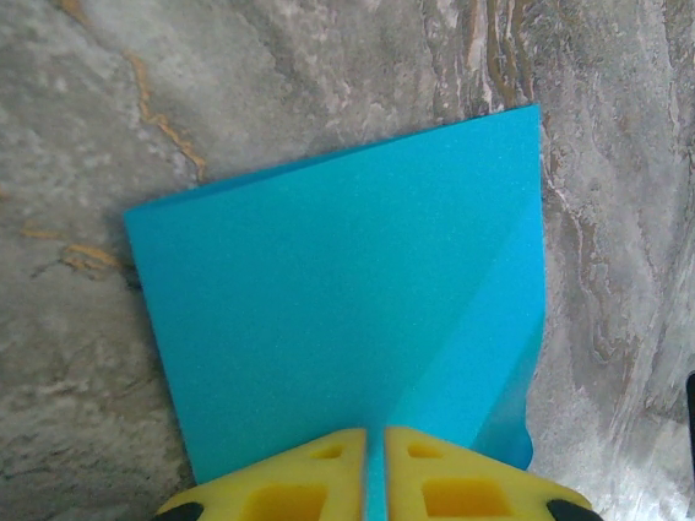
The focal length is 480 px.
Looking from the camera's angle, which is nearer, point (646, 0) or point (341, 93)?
point (341, 93)

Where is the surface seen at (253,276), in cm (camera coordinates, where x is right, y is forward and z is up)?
(-1.3, 6.8, -0.2)

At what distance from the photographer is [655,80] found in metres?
0.165

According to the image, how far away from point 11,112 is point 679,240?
0.273 meters

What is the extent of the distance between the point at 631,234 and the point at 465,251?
0.381 feet

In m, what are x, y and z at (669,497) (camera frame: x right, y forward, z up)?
(0.280, 0.399, -0.206)

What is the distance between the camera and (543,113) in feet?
0.383

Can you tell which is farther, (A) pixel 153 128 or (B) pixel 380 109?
(B) pixel 380 109

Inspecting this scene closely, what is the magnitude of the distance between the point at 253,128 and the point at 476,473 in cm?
5.8

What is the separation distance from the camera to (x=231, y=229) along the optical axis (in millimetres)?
64

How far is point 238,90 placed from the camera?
6.3cm

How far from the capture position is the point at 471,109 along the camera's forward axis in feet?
0.319

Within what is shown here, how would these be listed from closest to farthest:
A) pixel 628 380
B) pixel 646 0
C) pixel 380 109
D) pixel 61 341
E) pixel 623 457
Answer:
1. pixel 61 341
2. pixel 380 109
3. pixel 646 0
4. pixel 628 380
5. pixel 623 457

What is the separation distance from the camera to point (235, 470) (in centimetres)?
7.3

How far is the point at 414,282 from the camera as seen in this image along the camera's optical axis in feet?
0.305

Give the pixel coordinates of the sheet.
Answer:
(335, 309)

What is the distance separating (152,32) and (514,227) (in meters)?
0.089

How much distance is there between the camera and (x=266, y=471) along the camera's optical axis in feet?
0.235
